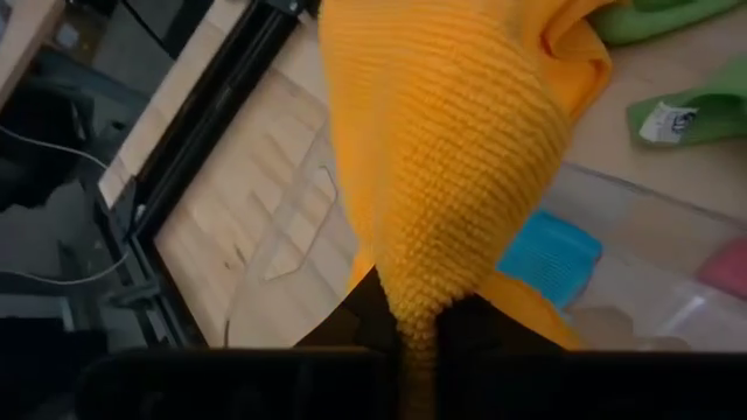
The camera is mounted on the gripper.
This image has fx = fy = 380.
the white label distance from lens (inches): 7.7
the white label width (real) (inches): 0.8
